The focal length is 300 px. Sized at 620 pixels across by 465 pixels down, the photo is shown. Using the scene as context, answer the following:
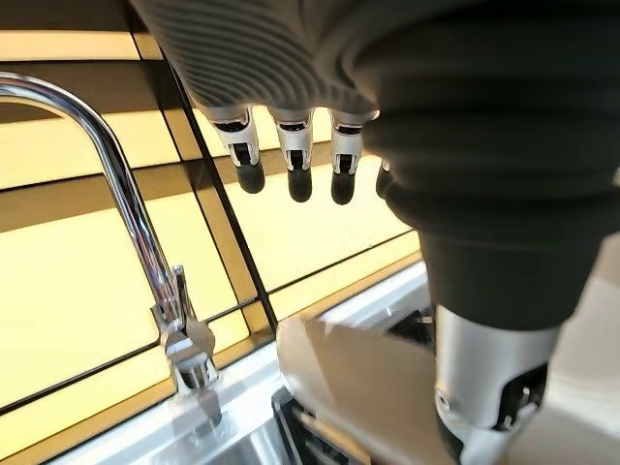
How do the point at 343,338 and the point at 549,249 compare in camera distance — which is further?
the point at 343,338

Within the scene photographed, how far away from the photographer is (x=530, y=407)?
0.252ft

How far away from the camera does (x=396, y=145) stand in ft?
0.198

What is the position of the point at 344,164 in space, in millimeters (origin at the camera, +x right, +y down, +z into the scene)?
(15, -49, 171)

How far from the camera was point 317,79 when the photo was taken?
74 millimetres

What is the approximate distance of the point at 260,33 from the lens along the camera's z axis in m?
0.061

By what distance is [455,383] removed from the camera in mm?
79

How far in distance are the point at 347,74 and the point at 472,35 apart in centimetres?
2.5

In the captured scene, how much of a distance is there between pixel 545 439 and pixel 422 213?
0.490 feet

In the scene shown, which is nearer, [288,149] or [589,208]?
[589,208]

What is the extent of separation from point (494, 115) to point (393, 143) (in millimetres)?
18

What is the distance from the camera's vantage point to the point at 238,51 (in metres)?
0.068

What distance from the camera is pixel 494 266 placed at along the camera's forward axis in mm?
62

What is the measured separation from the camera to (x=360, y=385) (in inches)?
6.16

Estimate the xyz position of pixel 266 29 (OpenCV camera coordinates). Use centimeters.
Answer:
(-1.0, -4.3, 6.0)

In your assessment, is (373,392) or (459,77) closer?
(459,77)

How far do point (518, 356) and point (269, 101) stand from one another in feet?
0.296

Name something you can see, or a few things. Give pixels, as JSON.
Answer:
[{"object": "plate", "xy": [358, 378]}]
